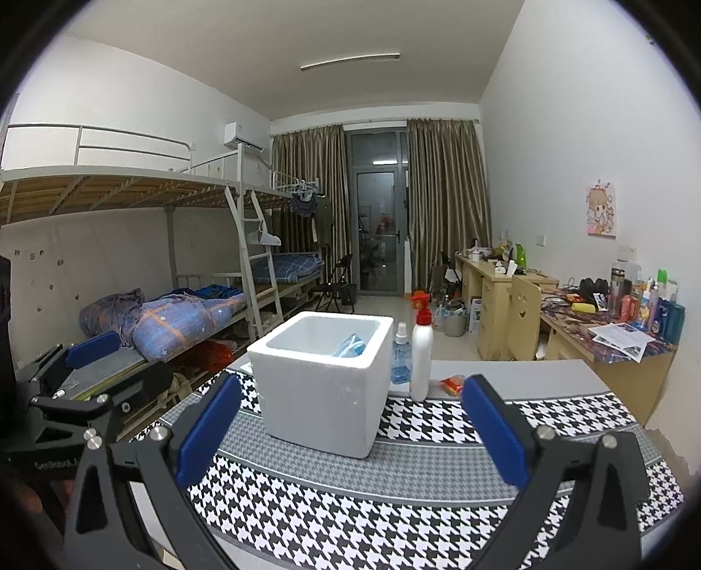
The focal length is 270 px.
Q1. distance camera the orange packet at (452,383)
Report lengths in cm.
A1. Maybe 48.1 cm.

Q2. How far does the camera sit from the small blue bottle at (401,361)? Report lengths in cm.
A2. 52.5 cm, roughly.

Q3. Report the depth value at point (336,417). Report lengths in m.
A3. It's 0.323 m away.

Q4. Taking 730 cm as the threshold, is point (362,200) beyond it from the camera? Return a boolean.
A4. false

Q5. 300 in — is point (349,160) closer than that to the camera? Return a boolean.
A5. true

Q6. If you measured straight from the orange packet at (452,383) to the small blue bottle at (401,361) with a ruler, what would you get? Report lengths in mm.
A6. Looks like 114 mm.

